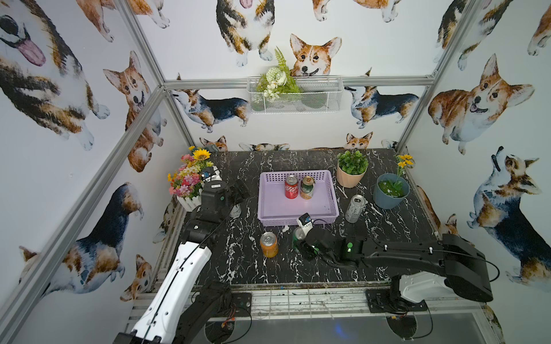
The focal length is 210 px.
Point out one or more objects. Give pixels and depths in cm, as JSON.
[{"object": "green gold-top beer can", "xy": [307, 184], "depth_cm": 95.6}, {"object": "white green artificial flower bunch", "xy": [270, 90], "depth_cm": 81.2}, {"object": "green plant in beige pot", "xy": [352, 166], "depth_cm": 98.4}, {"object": "yellow flower blue-grey pot", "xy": [389, 188], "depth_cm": 98.1}]
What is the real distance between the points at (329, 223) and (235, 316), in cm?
49.3
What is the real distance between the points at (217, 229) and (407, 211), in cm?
86.4
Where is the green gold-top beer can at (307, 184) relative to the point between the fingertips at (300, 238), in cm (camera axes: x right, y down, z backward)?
4.1, -19.3, -14.8
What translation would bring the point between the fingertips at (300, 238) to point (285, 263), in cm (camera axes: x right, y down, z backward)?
-5.7, 11.1, -3.8
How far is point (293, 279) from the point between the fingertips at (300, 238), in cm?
15.9
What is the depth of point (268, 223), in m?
0.919
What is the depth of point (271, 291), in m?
0.784
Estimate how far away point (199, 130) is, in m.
1.148
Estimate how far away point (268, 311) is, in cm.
74.2
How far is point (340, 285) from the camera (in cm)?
80.7
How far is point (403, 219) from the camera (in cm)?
96.6
